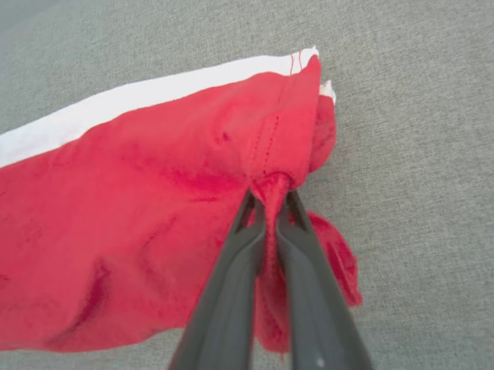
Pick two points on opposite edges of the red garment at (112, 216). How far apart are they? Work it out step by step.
True size ≈ 16.4 cm
Edges: (112, 90), (112, 346)
Apparent size = 346 - 90 = 256 px
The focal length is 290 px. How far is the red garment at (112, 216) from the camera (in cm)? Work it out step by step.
Distance from the camera = focal length * true size / apparent size = 290 * 16.4 / 256 = 18.6 cm
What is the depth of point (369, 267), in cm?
14.6
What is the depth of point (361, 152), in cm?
15.9
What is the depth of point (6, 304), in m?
0.170
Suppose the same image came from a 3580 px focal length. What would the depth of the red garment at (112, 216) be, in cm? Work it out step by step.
Distance from the camera = focal length * true size / apparent size = 3580 * 16.4 / 256 = 229.3 cm
